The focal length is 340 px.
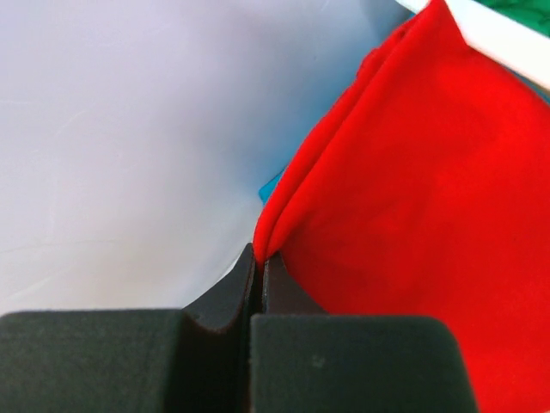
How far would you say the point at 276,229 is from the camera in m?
0.137

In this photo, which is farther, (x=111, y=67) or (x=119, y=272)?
(x=119, y=272)

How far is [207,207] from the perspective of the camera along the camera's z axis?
0.847 ft

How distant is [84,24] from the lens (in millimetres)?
126

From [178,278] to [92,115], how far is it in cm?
19.3

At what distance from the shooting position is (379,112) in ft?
0.533

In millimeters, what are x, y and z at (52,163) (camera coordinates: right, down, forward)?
(-107, -23, 159)

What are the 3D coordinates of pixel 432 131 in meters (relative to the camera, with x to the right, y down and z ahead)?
(0.080, -0.041, 0.172)

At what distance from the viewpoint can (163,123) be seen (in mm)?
179

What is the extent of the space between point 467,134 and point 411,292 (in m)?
0.087

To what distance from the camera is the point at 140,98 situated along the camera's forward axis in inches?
6.33

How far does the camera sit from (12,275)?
0.195m

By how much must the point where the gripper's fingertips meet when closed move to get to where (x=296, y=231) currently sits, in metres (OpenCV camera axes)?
(0.015, -0.009, 0.007)

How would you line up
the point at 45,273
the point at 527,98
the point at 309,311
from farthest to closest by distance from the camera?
1. the point at 45,273
2. the point at 527,98
3. the point at 309,311

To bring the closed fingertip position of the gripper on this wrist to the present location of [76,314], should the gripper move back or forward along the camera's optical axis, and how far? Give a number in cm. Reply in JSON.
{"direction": "back", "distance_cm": 11.5}

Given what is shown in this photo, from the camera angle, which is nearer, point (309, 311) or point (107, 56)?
point (309, 311)

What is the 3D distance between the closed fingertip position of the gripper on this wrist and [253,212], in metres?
0.156

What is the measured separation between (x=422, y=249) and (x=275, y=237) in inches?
3.39

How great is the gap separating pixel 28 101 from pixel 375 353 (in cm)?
16.1

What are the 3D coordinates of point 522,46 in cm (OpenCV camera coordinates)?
(11.3, -7.5, 15.3)

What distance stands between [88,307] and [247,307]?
0.768ft

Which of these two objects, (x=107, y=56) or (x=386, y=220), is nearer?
(x=107, y=56)

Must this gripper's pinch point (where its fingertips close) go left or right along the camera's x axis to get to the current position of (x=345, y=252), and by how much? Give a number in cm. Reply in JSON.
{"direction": "right", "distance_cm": 4.0}

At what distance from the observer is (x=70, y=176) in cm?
16.9

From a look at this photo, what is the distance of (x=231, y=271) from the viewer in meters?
0.112

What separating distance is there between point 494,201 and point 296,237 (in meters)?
0.105

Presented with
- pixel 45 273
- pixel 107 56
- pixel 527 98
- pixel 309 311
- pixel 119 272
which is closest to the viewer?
pixel 309 311
